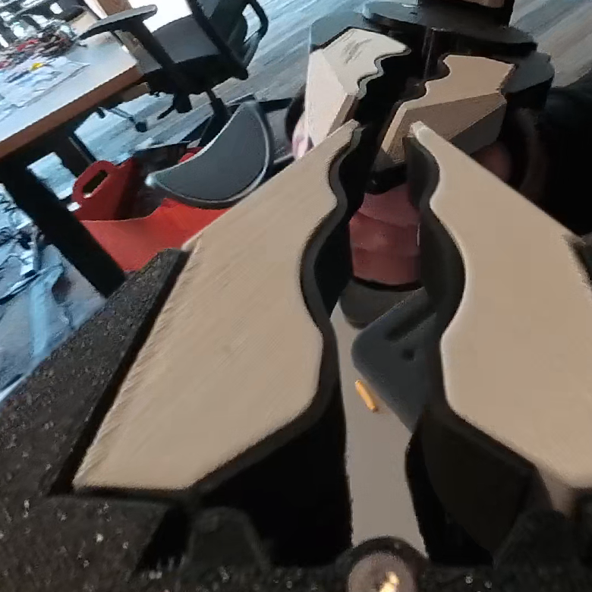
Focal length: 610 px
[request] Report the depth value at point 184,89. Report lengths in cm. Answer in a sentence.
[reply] Point 184,89 has a depth from the camera of 191.4cm.
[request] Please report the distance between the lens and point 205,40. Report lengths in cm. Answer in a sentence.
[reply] From the viewpoint of this photo, point 205,40 is 195.1cm away.
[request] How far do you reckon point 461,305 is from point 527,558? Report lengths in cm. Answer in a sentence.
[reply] Measured in 3D, the distance from point 461,305 to point 527,558 is 3.4cm.
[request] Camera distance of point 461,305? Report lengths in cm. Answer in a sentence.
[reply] Point 461,305 appears at a camera distance of 8.4cm.
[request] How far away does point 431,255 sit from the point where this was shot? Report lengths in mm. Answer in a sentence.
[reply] The distance between the lens and point 431,255 is 103mm.
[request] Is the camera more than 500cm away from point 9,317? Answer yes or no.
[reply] No
